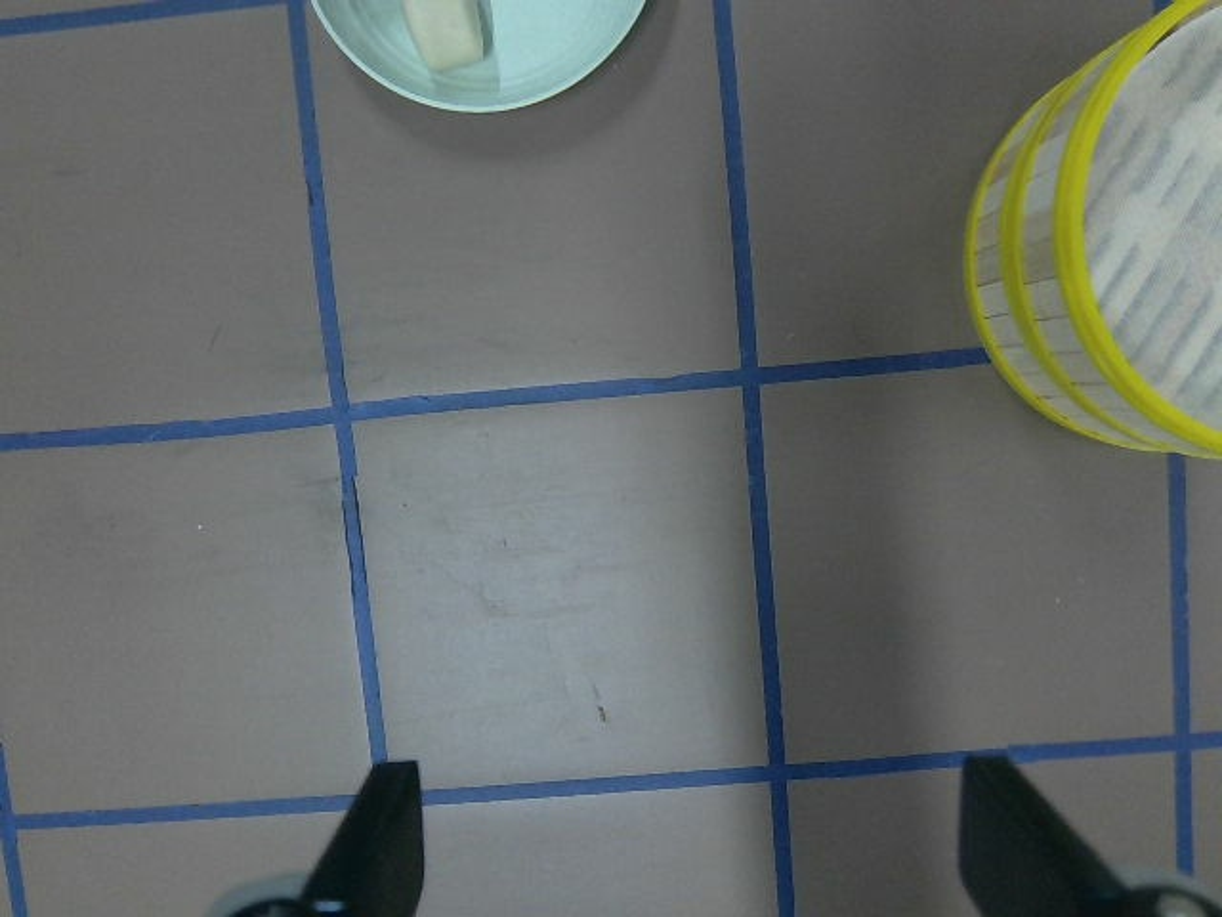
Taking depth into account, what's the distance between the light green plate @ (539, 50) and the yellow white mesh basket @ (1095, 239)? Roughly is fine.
Around 31 cm
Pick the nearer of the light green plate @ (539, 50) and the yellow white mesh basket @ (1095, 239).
The yellow white mesh basket
